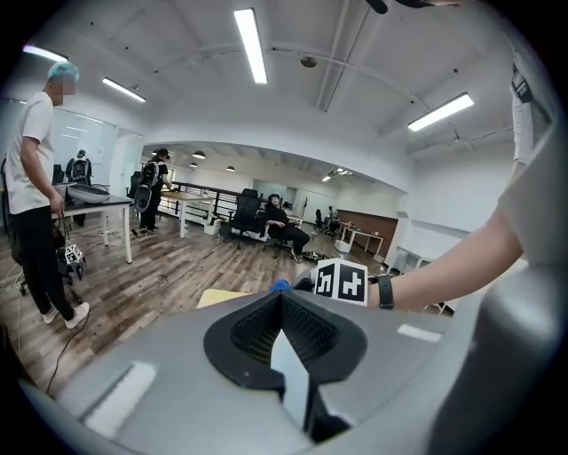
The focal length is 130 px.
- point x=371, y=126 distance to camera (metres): 2.514
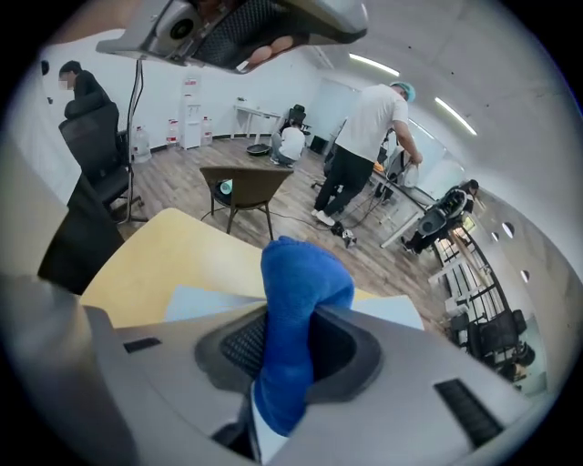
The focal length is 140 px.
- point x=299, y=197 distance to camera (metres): 1.864
